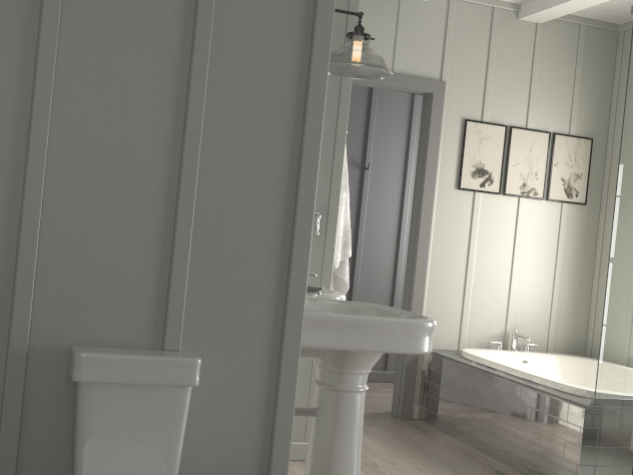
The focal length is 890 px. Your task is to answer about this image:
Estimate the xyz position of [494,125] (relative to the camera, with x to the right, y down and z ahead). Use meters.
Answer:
(1.17, -0.74, 5.87)

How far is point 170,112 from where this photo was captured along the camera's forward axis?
2.39m

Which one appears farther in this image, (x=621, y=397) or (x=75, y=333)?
(x=621, y=397)

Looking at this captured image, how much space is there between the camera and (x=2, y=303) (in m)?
2.26

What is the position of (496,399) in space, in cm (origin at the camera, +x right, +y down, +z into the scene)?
(99, 89, 492)

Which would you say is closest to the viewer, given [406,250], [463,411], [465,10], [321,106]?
[321,106]

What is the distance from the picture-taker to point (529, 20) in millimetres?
5919

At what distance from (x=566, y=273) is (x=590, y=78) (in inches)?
52.9

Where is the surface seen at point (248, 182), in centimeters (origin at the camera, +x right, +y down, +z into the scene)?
(-19, -15, 247)

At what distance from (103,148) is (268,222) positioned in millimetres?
497

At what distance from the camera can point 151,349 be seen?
239 cm

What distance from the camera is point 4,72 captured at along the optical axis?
2240mm

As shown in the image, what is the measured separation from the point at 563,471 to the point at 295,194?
2514 millimetres

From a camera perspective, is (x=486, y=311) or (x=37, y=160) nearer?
(x=37, y=160)

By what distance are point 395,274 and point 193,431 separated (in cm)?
479

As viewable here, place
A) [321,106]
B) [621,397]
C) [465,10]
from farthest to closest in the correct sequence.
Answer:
[465,10]
[621,397]
[321,106]

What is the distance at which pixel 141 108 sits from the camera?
2360 millimetres

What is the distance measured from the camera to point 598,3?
538 cm

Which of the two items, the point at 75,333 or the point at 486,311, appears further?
the point at 486,311

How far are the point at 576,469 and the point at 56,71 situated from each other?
3106mm

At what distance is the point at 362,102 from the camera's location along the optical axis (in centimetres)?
697

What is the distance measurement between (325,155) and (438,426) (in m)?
2.05

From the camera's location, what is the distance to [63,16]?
2.28 m
